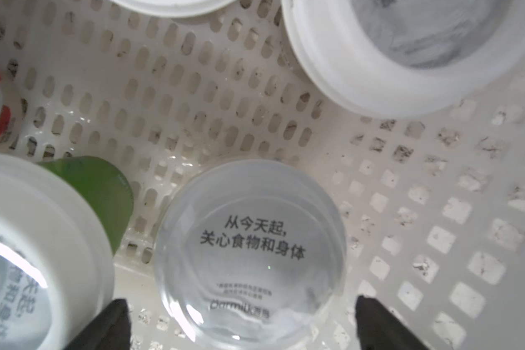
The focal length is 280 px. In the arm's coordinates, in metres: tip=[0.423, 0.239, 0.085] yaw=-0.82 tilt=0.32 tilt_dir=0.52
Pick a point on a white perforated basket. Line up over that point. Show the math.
White perforated basket: pixel (482, 196)
Spot straight below the gripper: (236, 305)
Offset right in the image: about 0.070 m
Offset up in the image: about 0.043 m
Image right, in the arm's axes = (cos(yaw), sin(yaw)) = (cos(-0.82), sin(-0.82)) = (0.682, -0.731)
Image up, in the arm's axes = (-sin(yaw), cos(yaw)) = (0.731, 0.682)
Move = offset right * image right + offset up * image up = 0.070 * (0.682, -0.731) + 0.043 * (0.731, 0.682) = (0.079, -0.022) m
Target = tip + move = (0.423, 0.239) + (0.079, -0.022) = (0.502, 0.217) m
Distance to move = sqrt(0.079^2 + (-0.022)^2) = 0.082 m
Already lined up (within 0.02 m)? 0.082 >= 0.02, so no
